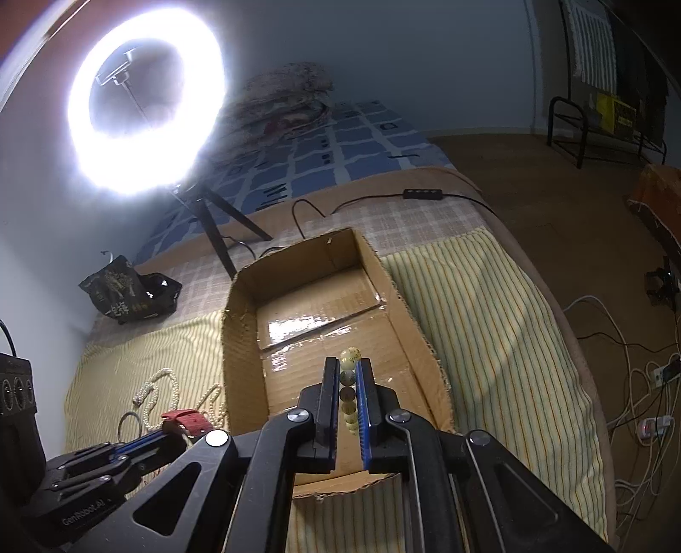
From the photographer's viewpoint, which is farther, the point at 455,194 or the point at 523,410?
the point at 455,194

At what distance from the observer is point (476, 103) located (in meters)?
1.18

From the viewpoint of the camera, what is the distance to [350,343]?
10.90 inches

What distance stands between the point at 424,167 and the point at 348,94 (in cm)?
111.5

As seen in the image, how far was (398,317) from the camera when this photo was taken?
24.6 cm

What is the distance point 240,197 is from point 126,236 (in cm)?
46.7

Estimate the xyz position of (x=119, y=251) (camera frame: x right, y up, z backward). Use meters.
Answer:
(-0.742, 0.147, -0.623)

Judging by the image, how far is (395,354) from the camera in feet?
0.84

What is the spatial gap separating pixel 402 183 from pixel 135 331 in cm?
61.1

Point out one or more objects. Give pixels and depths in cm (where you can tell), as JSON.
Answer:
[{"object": "cream bead bracelet", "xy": [350, 383]}, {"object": "box", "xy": [324, 323], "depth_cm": 29.9}, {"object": "tripod", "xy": [145, 111]}]

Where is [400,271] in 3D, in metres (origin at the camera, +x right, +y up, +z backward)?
(0.071, 0.030, -0.320)

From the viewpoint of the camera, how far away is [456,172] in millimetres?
457

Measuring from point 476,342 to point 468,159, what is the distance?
4.265 feet

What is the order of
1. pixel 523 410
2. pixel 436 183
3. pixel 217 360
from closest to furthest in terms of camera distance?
pixel 523 410
pixel 217 360
pixel 436 183

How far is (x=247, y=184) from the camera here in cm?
70.6

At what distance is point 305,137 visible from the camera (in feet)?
2.89

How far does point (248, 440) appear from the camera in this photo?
0.229ft

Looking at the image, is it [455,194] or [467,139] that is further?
[467,139]
